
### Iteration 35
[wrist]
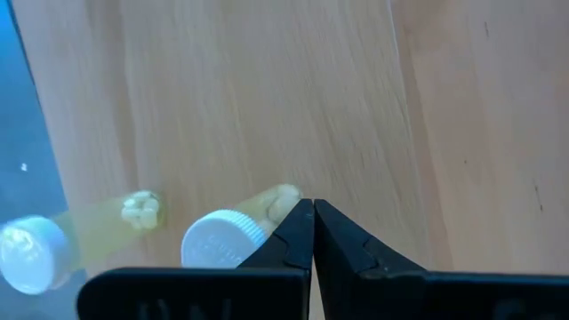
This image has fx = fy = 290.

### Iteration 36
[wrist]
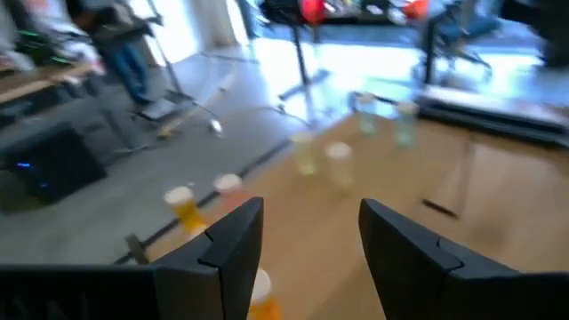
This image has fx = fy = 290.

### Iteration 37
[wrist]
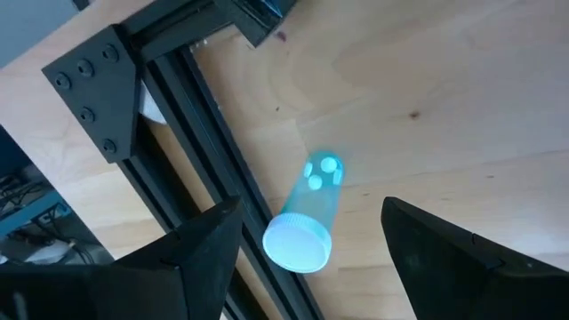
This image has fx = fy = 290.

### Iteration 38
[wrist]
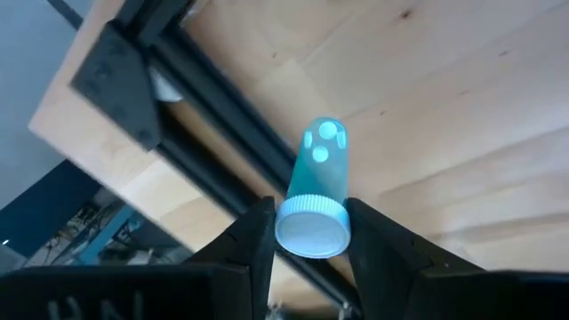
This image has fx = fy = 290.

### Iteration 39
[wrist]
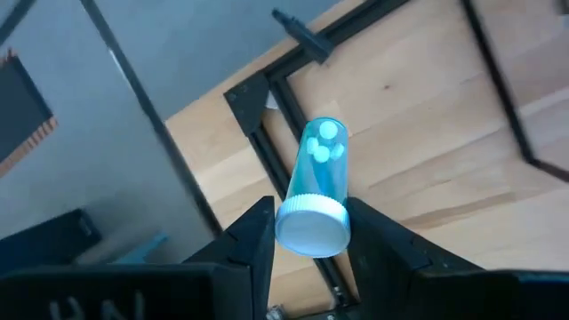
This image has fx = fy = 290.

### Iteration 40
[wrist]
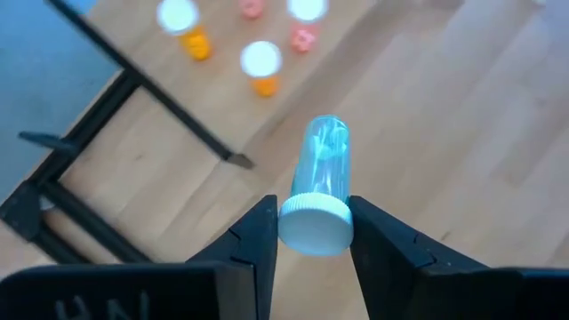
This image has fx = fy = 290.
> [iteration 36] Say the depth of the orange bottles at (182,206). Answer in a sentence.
I'd estimate 323 mm.
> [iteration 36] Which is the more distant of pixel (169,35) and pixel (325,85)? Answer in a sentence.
Pixel (169,35) is further.
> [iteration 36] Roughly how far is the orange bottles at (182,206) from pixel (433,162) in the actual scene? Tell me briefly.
Just about 317 mm.
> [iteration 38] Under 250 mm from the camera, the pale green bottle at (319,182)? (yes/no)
Yes
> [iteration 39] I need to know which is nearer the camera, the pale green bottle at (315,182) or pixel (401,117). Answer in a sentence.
It's the pale green bottle at (315,182).
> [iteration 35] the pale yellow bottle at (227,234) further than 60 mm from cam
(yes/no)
Yes
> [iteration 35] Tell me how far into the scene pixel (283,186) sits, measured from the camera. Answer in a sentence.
It's 141 mm away.
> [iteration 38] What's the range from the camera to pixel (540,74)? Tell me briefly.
Looks like 128 mm.
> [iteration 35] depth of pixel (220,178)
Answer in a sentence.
The camera is 150 mm from pixel (220,178).
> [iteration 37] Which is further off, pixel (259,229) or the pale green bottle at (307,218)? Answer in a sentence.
Pixel (259,229) is the more distant one.
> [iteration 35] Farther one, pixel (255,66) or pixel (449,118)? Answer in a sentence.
I'd go with pixel (449,118).
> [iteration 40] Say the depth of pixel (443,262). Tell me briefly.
Estimated at 60 mm.
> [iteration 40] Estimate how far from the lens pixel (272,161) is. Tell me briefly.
About 413 mm.
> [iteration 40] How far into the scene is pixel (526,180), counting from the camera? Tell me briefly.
Close to 427 mm.
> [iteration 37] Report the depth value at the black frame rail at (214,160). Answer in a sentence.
It's 157 mm away.
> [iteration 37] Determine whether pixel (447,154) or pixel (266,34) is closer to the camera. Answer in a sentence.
Pixel (266,34) is nearer.
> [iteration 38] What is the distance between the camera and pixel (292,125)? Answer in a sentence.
That's 182 mm.
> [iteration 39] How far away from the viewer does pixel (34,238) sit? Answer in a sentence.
I'd estimate 1588 mm.
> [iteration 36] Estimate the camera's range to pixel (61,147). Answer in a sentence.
I'd say 2163 mm.
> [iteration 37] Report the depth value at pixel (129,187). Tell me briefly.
Estimated at 217 mm.
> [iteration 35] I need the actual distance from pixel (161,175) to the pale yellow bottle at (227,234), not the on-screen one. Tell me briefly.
Close to 84 mm.
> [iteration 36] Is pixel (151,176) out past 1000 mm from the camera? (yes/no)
Yes
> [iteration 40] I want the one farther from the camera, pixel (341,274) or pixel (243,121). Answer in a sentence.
Pixel (341,274) is the more distant one.
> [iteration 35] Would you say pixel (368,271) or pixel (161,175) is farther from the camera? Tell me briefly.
Pixel (161,175).
